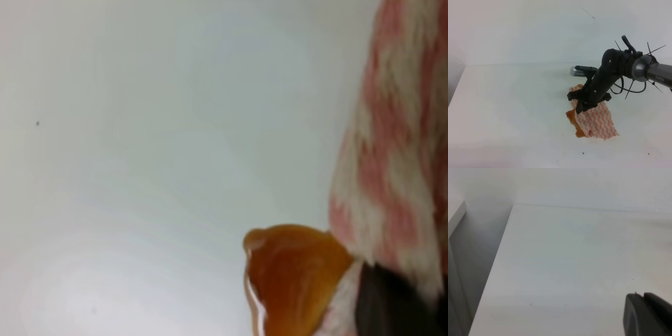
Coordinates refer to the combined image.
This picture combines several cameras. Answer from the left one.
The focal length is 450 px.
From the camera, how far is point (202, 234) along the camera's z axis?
0.150m

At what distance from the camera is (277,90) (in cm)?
13.1

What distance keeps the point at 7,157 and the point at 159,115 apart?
0.220ft

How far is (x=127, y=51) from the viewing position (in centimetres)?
14.3

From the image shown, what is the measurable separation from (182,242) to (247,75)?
6.1 centimetres

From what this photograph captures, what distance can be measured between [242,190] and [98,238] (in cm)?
6.0

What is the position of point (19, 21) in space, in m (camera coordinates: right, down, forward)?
(-0.069, -0.050, 0.153)

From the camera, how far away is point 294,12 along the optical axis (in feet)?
0.409

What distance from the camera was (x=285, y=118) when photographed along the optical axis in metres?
0.132

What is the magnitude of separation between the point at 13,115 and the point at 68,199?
37 mm

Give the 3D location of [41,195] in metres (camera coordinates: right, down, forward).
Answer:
(-0.069, 0.011, 0.169)

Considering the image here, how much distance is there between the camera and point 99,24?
144 millimetres

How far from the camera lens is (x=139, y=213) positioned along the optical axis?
0.156 metres

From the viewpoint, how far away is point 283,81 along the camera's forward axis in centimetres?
13.0
